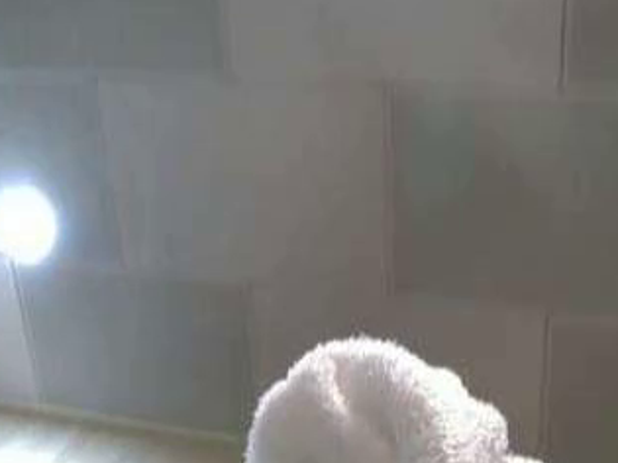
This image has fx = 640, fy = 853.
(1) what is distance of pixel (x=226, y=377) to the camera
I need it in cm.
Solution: 145.4cm
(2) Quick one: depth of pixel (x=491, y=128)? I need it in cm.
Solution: 111.6cm
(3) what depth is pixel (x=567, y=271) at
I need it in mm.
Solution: 1113mm
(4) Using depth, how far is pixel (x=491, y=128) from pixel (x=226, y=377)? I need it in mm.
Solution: 718mm
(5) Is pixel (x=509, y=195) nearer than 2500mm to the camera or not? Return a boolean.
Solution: true
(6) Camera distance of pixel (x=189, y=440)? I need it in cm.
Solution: 151.2cm
